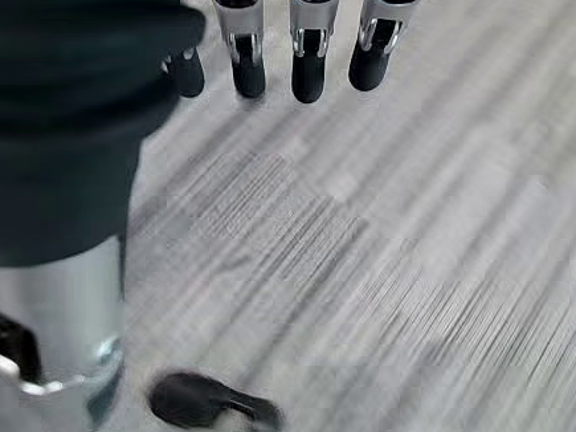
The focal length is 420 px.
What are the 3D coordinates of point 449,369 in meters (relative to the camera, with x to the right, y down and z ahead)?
(0.226, 0.214, 0.609)

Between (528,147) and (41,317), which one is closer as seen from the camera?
(41,317)

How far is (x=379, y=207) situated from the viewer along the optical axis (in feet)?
2.178

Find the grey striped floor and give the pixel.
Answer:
(505, 256)

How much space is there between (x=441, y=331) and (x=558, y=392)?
0.550 ft

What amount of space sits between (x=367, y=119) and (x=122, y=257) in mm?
658

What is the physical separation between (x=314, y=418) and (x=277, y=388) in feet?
0.204

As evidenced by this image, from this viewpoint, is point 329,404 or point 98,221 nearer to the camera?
point 98,221

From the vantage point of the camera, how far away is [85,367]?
3.27 inches

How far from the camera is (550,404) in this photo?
59.5 cm

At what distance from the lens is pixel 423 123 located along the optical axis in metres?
0.695

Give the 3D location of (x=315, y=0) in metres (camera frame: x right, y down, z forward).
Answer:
(0.009, -0.071, 0.135)

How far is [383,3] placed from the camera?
0.401 ft

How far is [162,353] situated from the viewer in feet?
1.978

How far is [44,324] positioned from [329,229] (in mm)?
592

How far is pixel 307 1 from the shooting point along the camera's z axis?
0.135 m

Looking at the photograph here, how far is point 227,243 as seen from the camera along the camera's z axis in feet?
2.114

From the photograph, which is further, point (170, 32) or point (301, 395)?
point (301, 395)
